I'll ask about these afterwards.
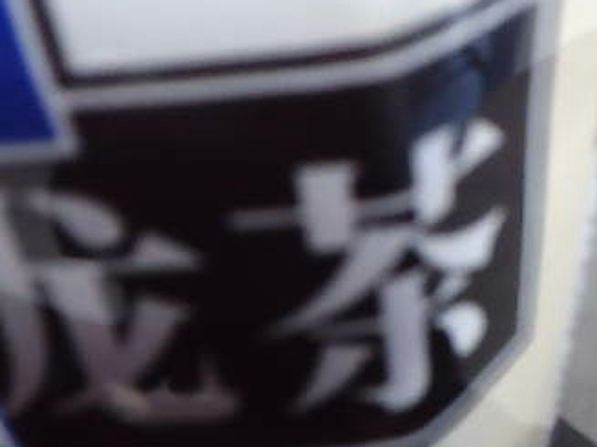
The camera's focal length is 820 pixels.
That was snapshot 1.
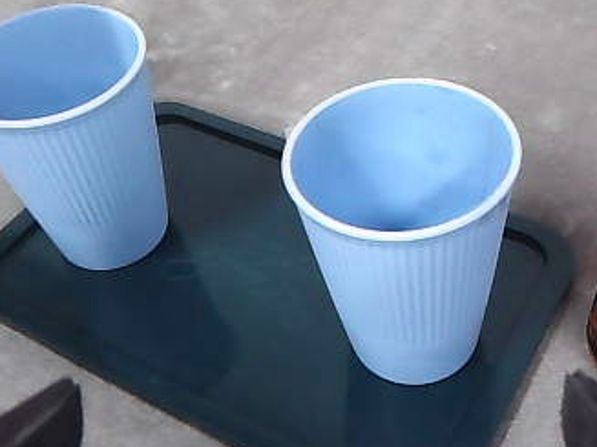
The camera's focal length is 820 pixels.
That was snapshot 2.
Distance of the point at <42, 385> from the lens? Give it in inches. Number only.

14.5

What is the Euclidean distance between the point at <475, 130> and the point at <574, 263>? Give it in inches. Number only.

4.0

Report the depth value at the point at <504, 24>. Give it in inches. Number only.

19.6

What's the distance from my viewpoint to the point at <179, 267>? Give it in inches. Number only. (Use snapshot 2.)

15.6

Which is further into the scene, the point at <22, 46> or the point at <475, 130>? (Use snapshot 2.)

point at <22, 46>

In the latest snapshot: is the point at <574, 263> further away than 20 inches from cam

No

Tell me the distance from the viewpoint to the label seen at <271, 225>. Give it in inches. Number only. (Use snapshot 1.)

2.2

